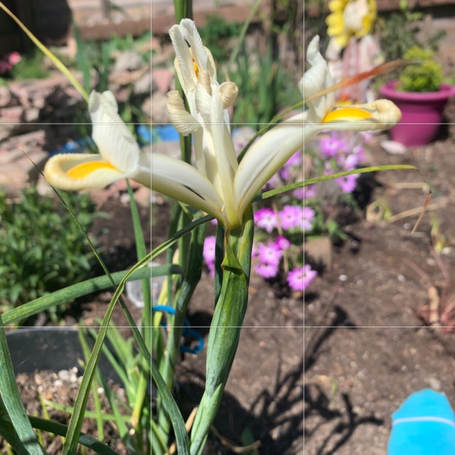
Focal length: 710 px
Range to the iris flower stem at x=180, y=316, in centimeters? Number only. 28.4
